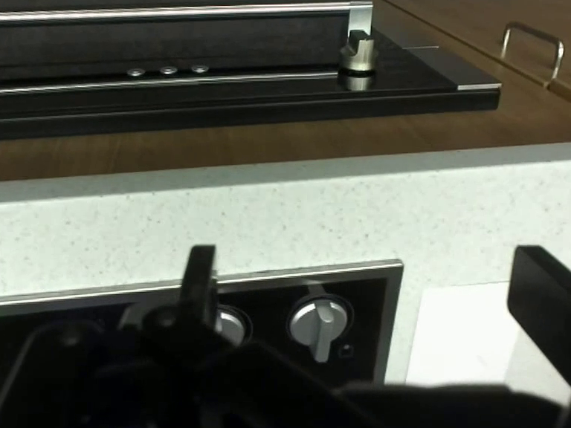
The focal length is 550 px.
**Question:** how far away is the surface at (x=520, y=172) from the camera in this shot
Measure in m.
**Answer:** Approximately 0.366 meters.

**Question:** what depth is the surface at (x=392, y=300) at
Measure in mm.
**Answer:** The depth is 401 millimeters.

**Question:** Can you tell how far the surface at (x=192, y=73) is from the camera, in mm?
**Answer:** It's 509 millimeters away.

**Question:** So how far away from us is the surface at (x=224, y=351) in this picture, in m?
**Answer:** Somewhere near 0.098 meters.

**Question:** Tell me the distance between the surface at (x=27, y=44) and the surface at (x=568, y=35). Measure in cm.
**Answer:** Around 65.6 centimeters.

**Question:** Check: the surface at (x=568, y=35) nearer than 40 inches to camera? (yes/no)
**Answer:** yes

